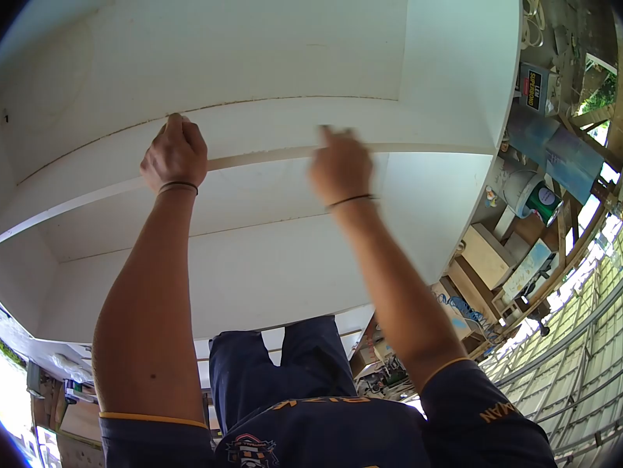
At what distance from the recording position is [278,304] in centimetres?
67.4

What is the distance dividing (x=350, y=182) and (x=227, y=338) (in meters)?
0.52

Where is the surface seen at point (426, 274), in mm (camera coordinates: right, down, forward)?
(411, 147, 789)

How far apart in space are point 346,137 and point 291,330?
1.759 feet

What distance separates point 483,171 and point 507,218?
145.9 centimetres

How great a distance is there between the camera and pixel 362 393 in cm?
406.2

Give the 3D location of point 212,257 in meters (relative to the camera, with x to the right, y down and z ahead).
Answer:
(-0.341, 0.083, 0.779)

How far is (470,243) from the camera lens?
1592mm

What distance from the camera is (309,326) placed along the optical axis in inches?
24.54

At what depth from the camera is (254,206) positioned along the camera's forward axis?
37.05 inches

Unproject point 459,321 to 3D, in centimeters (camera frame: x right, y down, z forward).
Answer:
(123.3, 73.8, 163.9)

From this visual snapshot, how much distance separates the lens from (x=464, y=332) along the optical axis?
1.67m

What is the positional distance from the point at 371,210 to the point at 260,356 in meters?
0.47

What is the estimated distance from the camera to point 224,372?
468 mm

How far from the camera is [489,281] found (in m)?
1.43

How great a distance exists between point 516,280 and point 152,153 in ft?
6.15

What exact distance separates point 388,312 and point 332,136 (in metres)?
0.23

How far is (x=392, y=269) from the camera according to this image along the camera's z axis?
25.7 cm
